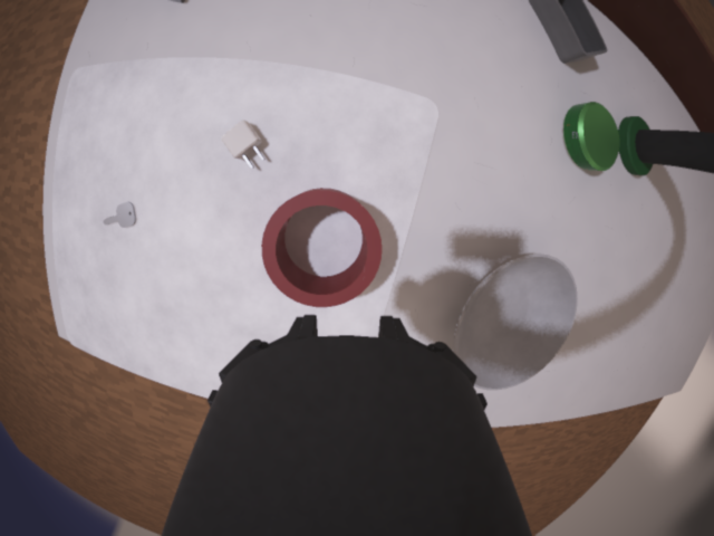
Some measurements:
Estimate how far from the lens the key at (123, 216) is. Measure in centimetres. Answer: 25.0 cm
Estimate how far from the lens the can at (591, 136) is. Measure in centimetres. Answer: 23.1 cm
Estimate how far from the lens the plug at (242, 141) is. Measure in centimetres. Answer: 23.0 cm
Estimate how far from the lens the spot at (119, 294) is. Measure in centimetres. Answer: 28.0 cm
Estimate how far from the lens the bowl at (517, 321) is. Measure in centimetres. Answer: 32.8 cm
